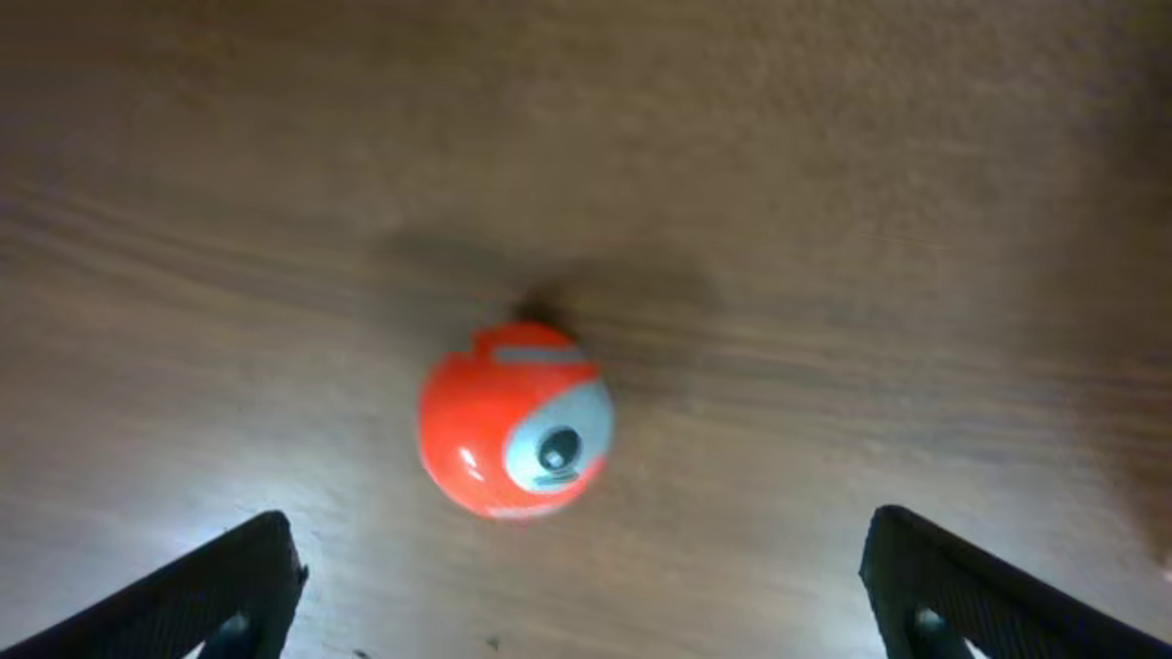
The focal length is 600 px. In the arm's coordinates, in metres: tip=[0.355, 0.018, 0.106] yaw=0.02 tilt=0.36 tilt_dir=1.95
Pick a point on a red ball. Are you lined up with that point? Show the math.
Red ball: pixel (519, 410)
Where the gripper would land: (628, 385)
Error right in the image: about -0.025 m
Error up in the image: about 0.003 m
Image right, in the arm's axes = (cos(yaw), sin(yaw)) = (cos(0.02), sin(0.02)) = (1.000, 0.020)
Image up, in the arm's axes = (-sin(yaw), cos(yaw)) = (-0.020, 1.000)
Move = error right * image right + error up * image up = -0.025 * (1.000, 0.020) + 0.003 * (-0.020, 1.000) = (-0.025, 0.003) m
Goal = tip + move = (0.355, 0.018) + (-0.025, 0.003) = (0.330, 0.021) m
Length of the move = sqrt((-0.025)^2 + 0.003^2) = 0.025 m
Lined up (within 0.02 m)? 0.025 >= 0.02, so no
